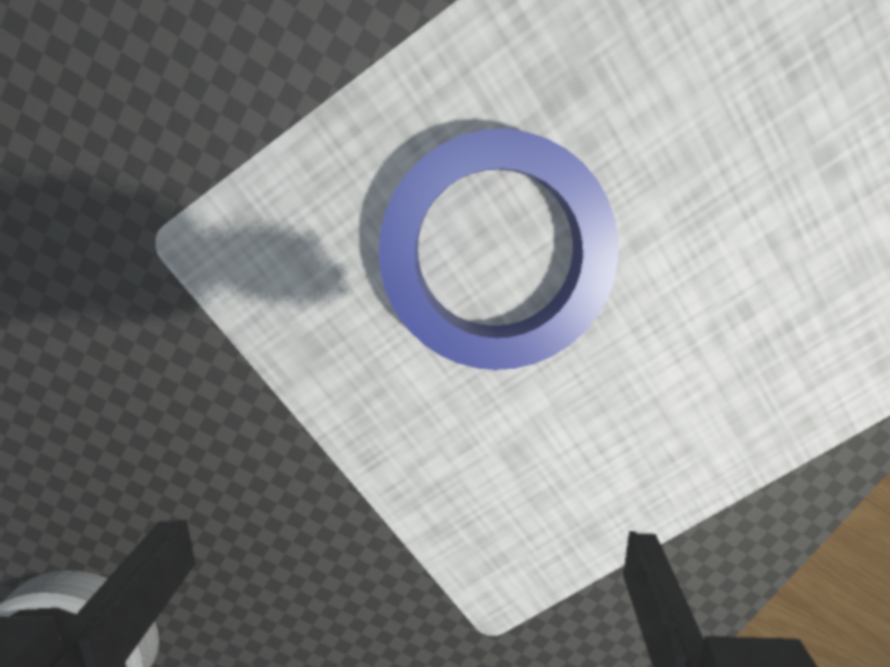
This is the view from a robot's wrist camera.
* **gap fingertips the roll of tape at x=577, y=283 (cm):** 16
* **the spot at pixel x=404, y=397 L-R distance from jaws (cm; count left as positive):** 3
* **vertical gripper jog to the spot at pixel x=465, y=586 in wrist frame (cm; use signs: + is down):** 17
